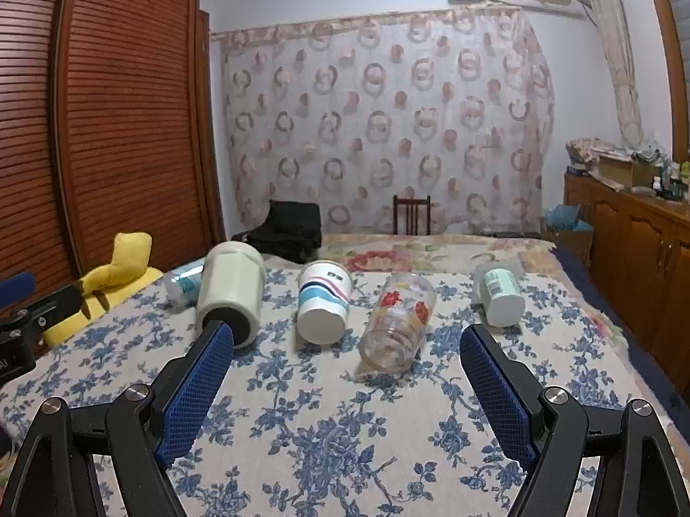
[request] Suppose a depth-based mist overlay is applied to the picture. Which of the plastic bottle at (x=182, y=282) or the yellow plush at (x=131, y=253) would be hidden less by the mist?
[reply] the plastic bottle
[request] If the arm carries something sideways from the paper cup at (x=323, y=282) to the plastic bottle at (x=182, y=282), which direction does it move across the picture, right or left?
[reply] left
[request] For someone standing in front of the camera and facing it, is the yellow plush to their right or left?
[reply] right
[request] A list sorted from nearest to farthest from the camera puts the yellow plush before the paper cup. Is that order wrong or correct?
[reply] wrong
[request] If this photo were flipped top to bottom, would the yellow plush appear to the right or left of the paper cup?
[reply] left
